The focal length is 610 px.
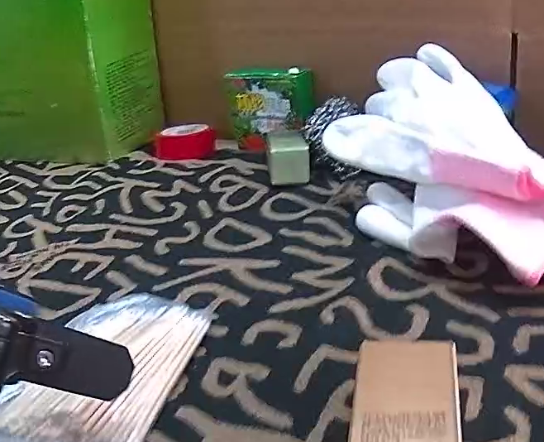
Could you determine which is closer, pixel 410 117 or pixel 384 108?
pixel 410 117

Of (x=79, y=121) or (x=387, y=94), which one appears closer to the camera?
(x=387, y=94)

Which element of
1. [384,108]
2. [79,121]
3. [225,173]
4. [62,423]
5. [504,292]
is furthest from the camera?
[79,121]

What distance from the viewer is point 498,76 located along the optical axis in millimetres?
366

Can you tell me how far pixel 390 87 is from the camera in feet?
1.20

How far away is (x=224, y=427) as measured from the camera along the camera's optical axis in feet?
0.65

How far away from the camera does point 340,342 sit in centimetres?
23.3

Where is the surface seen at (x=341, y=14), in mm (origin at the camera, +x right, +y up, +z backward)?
(41, 141, -399)

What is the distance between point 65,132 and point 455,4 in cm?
30.4

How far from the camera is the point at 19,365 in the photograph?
0.14 m

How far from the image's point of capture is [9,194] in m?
0.44

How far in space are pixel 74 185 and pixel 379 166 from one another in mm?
231

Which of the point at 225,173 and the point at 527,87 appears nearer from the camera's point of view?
the point at 527,87

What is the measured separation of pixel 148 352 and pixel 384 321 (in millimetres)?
97

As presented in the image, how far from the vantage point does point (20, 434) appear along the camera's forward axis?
20.7 centimetres

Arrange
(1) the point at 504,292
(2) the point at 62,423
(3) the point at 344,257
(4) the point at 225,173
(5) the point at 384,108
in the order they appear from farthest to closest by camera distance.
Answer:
(4) the point at 225,173
(5) the point at 384,108
(3) the point at 344,257
(1) the point at 504,292
(2) the point at 62,423

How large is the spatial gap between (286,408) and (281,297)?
0.228ft

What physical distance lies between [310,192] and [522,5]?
0.572 feet

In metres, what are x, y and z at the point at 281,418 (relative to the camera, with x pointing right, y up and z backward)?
(0.002, -0.066, -0.200)

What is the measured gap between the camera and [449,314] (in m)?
0.24

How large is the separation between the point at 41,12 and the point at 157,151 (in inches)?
5.75

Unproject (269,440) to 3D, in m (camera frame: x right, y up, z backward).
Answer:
(-0.002, -0.071, -0.191)

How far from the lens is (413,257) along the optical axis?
283mm
